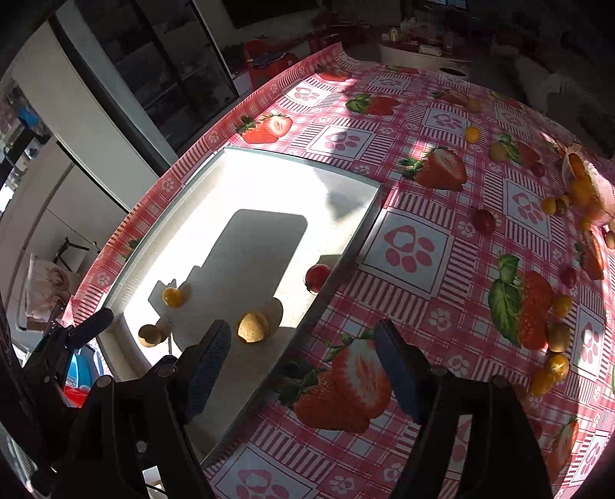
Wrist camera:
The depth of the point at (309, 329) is 18 cm.
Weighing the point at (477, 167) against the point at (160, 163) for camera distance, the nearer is the point at (477, 167).
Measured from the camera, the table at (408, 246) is 19 cm away.
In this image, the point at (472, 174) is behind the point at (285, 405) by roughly 5 cm.
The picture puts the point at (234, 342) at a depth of 18 cm.
